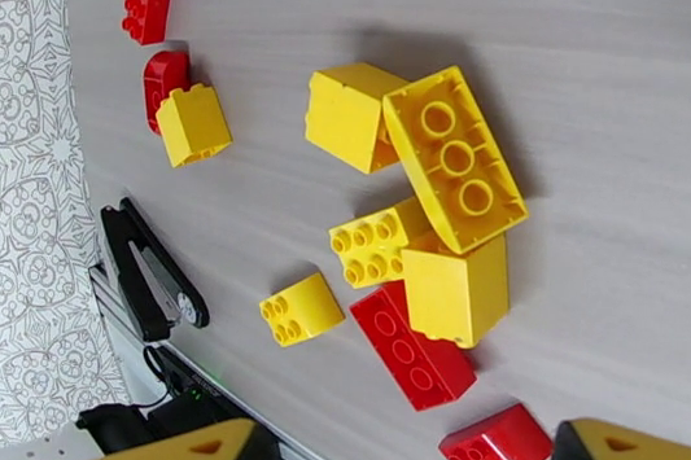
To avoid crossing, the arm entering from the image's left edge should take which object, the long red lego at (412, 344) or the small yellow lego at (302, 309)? the small yellow lego
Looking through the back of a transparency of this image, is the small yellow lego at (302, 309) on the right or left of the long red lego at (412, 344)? right
